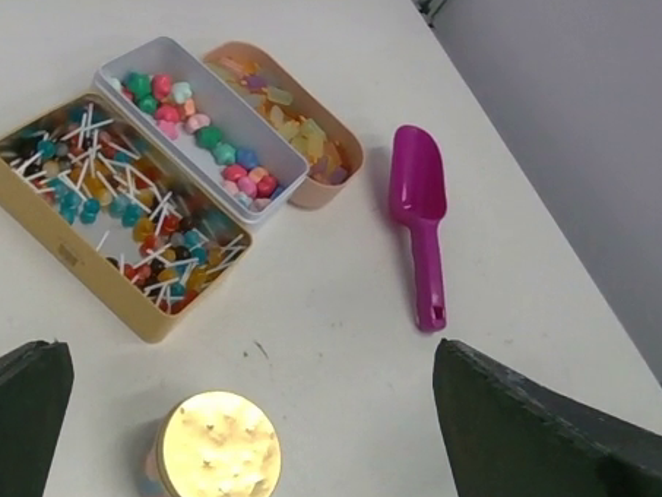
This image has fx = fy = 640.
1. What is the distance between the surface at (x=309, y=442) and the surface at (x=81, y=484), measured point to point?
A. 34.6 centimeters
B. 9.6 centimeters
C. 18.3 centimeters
C. 18.3 centimeters
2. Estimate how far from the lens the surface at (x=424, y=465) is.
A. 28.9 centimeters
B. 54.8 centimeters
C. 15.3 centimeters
B. 54.8 centimeters
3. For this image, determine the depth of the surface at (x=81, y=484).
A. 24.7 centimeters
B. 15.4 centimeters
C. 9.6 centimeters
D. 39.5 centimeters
D. 39.5 centimeters
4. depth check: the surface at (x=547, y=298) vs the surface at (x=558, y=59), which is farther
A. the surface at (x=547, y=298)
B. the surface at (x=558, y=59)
B. the surface at (x=558, y=59)
